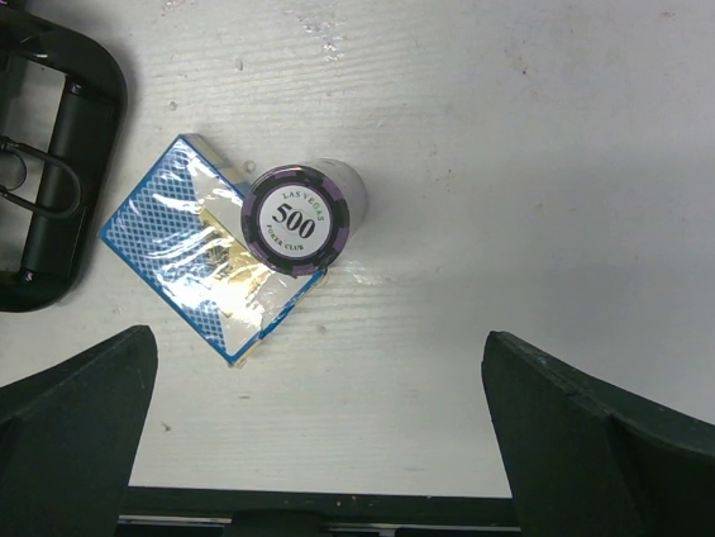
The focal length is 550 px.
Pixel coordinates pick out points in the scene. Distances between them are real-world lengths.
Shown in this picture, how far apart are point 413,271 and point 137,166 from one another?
14.5 centimetres

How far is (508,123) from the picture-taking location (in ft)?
0.812

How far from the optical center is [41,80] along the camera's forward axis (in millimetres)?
258

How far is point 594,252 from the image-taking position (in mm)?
256

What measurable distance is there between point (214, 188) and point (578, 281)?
17.3cm

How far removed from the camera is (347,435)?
0.288 meters

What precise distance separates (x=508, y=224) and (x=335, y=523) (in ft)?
0.630

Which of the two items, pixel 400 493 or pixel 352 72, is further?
pixel 400 493

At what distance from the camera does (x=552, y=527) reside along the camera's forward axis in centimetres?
10.5

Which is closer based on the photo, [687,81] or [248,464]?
[687,81]

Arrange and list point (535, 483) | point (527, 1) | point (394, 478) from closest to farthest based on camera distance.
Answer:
point (535, 483) < point (527, 1) < point (394, 478)

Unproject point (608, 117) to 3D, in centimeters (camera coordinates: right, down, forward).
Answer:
(10.8, -6.6, 24.3)

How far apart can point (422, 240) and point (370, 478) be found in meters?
0.131

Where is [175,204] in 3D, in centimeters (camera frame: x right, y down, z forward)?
(-8.4, -2.9, 24.7)

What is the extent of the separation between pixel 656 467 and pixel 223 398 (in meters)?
0.248

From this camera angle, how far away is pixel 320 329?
0.277 meters

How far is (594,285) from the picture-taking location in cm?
26.0

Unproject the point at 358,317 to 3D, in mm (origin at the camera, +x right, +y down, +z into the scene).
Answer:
(0, 24, 274)

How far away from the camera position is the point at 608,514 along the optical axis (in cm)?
8.5

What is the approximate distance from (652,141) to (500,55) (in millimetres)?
76

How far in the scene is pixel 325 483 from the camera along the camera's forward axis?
29.6cm

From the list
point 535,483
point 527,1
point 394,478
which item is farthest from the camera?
point 394,478
